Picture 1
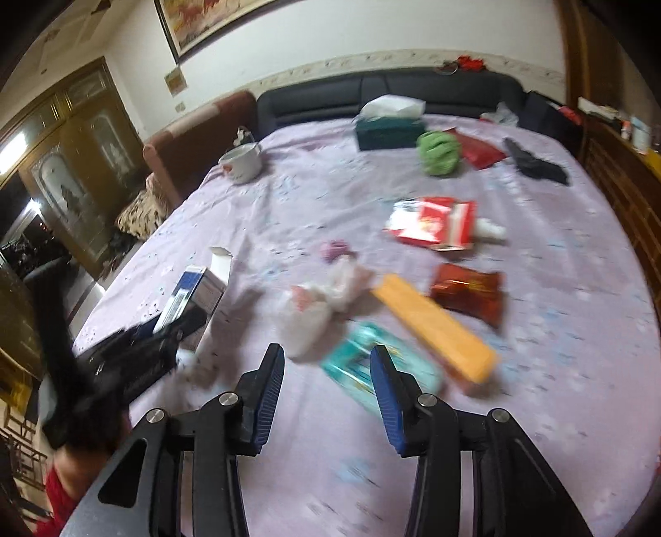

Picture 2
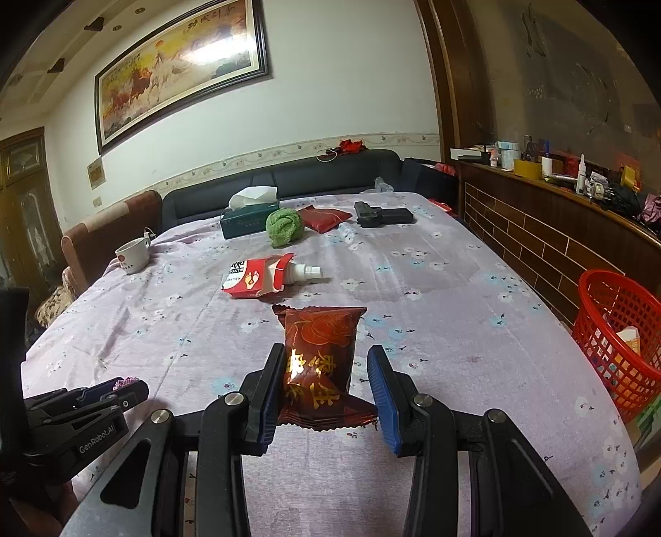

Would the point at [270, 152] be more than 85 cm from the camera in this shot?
Yes.
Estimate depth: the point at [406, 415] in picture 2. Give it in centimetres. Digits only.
6.9
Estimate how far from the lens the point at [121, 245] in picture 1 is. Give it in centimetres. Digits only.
231.7
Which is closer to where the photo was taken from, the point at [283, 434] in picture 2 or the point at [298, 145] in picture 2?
point at [283, 434] in picture 2
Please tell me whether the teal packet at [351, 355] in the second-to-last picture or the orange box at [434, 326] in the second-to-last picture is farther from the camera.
teal packet
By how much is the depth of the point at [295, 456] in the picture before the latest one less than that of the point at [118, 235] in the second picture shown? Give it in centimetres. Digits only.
116.2
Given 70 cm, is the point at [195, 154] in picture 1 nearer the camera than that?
No.
